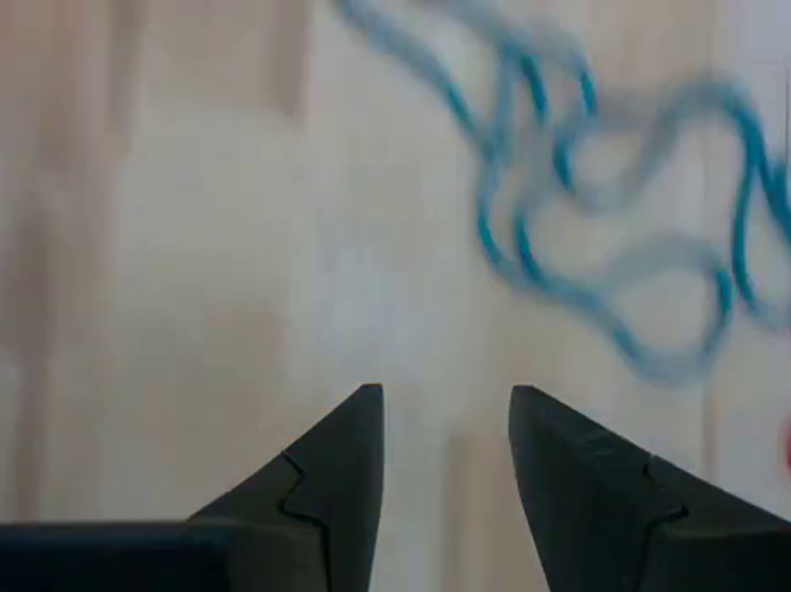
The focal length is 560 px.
the blue-teal squiggle located at (528, 255) horizontal side vs hand = Right.
EE-frame vertical error the blue-teal squiggle located at (528, 255) = 1.6 cm up.
range to the blue-teal squiggle located at (528, 255) = 16.3 cm.
